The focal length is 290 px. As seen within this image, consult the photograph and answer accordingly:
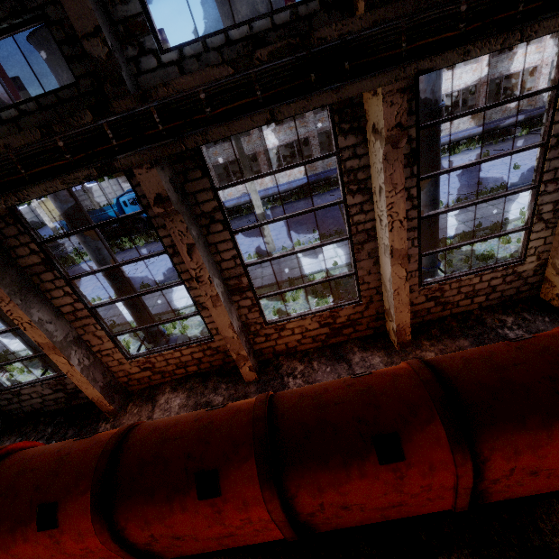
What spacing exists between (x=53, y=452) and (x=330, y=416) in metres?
5.69

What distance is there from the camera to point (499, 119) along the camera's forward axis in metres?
22.8

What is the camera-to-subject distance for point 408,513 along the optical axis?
5.07 metres

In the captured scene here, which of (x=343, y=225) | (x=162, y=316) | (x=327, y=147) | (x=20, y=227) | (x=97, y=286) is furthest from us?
(x=327, y=147)

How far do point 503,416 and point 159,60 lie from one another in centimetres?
824

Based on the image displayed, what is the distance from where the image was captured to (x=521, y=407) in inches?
173

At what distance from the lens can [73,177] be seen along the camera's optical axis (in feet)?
17.1

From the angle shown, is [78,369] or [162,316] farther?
[162,316]

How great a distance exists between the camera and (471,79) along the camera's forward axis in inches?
880

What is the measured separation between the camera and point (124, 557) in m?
5.25

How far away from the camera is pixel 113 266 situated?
7.28 m

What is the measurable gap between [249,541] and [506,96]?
4113cm

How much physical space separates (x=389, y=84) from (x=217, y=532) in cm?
818

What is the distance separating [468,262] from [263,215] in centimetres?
976

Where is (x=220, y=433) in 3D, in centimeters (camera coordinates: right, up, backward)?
(-106, -275, -515)

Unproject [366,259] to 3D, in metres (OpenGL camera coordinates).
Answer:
(2.27, 0.54, -7.59)

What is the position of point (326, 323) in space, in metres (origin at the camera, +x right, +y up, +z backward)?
(1.41, -1.30, -8.63)

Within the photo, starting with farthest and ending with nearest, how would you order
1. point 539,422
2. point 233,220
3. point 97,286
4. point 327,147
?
point 327,147
point 233,220
point 97,286
point 539,422

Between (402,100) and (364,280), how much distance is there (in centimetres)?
432

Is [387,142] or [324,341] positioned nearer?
[387,142]

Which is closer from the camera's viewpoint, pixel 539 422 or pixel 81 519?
pixel 539 422

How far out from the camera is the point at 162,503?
4806 mm

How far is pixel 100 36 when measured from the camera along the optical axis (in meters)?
4.60
